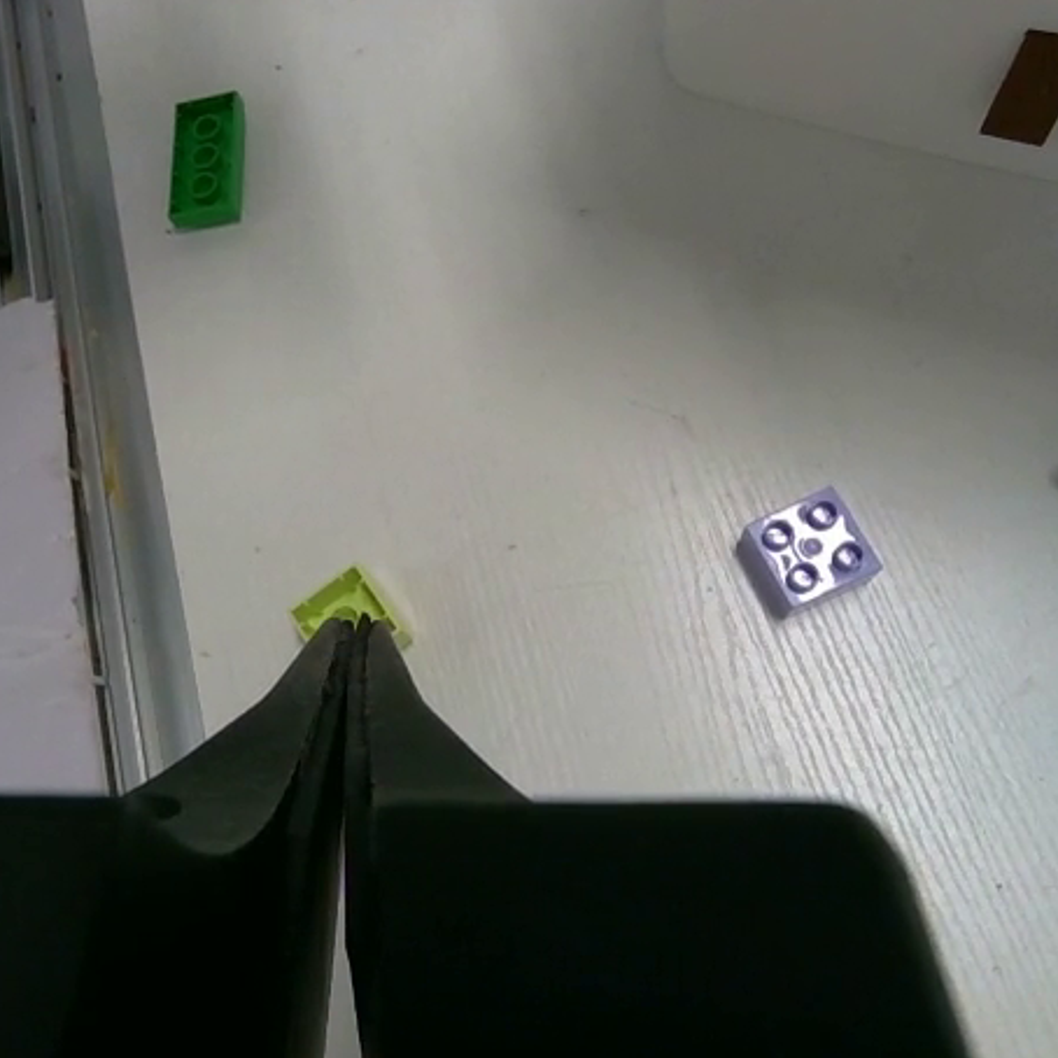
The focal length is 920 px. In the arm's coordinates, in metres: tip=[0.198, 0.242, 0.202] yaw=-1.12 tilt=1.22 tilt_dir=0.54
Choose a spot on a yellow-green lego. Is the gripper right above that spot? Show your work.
Yellow-green lego: at (341, 595)
Spot straight below the gripper: (499, 750)
Error right in the image ≈ -0.055 m
Error up in the image ≈ 0.056 m
Image right, in the arm's axes = (cos(yaw), sin(yaw)) = (cos(-1.12), sin(-1.12)) = (0.436, -0.900)
Image up, in the arm's axes = (-sin(yaw), cos(yaw)) = (0.900, 0.436)
Move = error right × image right + error up × image up = -0.055 × (0.436, -0.900) + 0.056 × (0.900, 0.436) = (0.026, 0.074) m
Target = tip + move = (0.198, 0.242) + (0.026, 0.074) = (0.224, 0.316) m
Length of the move = √(0.026² + 0.074²) = 0.078 m
Lined up (within 0.02 m)? 0.078 ≥ 0.02, so no
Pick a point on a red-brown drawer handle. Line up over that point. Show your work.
Red-brown drawer handle: at (1038, 85)
Spot straight below the gripper: (499, 750)
Error right in the image ≈ 0.184 m
Error up in the image ≈ 0.196 m
Image right, in the arm's axes = (cos(yaw), sin(yaw)) = (cos(-1.12), sin(-1.12)) = (0.436, -0.900)
Image up, in the arm's axes = (-sin(yaw), cos(yaw)) = (0.900, 0.436)
Move = error right × image right + error up × image up = 0.184 × (0.436, -0.900) + 0.196 × (0.900, 0.436) = (0.257, -0.080) m
Target = tip + move = (0.198, 0.242) + (0.257, -0.080) = (0.455, 0.162) m
Length of the move = √(0.257² + (-0.080)²) = 0.269 m
Lined up to begin with (within 0.02 m)? 0.269 ≥ 0.02, so no
